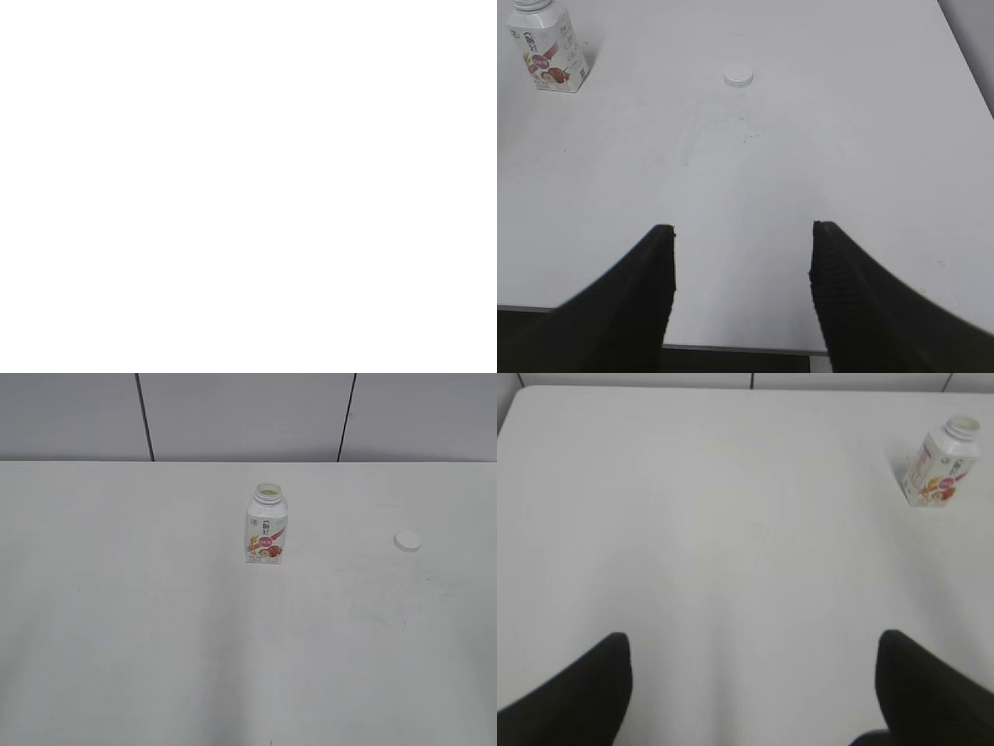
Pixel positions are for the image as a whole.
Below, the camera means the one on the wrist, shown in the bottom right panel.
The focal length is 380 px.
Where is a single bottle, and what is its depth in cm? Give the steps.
Location: (940, 473)
Opposite edges: (920, 446), (964, 477)
Apparent size = sqrt((964 - 920)^2 + (477 - 446)^2) = 54 px
Actual size ≈ 5.6 cm
Distance = focal length * actual size / apparent size = 380 * 5.6 / 54 = 39.4 cm
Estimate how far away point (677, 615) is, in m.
0.349
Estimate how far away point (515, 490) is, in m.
0.433
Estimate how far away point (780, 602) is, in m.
0.363
